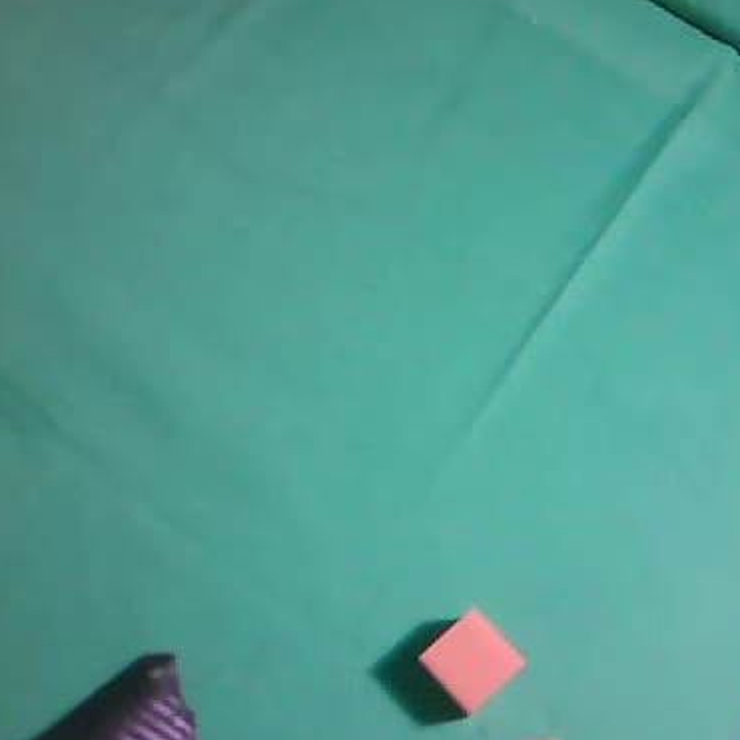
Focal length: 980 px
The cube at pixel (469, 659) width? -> ~29mm
